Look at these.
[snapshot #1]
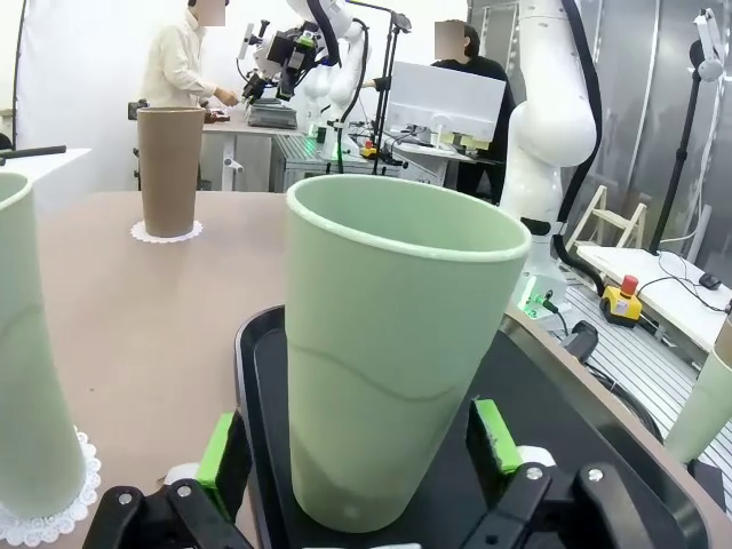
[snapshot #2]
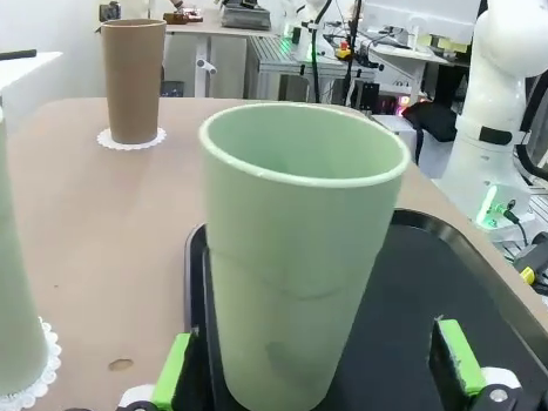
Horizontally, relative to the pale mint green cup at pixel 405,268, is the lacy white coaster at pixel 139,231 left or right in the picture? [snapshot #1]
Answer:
left
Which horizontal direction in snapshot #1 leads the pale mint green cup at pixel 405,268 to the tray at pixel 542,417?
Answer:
right
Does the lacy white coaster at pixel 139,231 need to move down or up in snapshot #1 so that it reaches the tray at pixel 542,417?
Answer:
down
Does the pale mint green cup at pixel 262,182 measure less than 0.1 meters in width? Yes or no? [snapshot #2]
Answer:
Yes
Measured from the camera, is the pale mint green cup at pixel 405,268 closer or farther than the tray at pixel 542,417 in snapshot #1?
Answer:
closer
